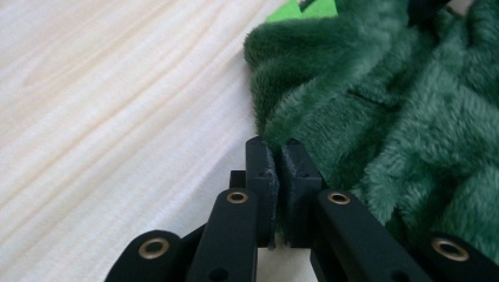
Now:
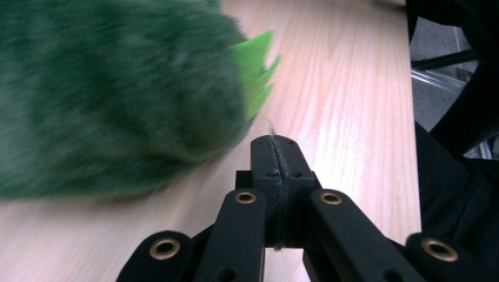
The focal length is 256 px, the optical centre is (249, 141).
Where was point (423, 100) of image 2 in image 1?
out of view
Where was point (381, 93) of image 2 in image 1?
out of view
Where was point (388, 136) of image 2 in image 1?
out of view
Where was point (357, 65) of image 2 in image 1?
out of view
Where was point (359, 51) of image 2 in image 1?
out of view
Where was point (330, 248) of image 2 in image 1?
on the gripper
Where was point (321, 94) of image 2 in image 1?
out of view
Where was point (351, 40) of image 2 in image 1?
out of view
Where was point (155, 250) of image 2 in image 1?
on the gripper
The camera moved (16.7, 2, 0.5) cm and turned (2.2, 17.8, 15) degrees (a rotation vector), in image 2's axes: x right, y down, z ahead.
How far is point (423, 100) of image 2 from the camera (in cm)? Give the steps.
In image 1: out of view, so can't triangulate
Estimated depth: about 128.1 cm
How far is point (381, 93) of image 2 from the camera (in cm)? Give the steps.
In image 1: out of view, so can't triangulate
Estimated depth: about 18.6 cm
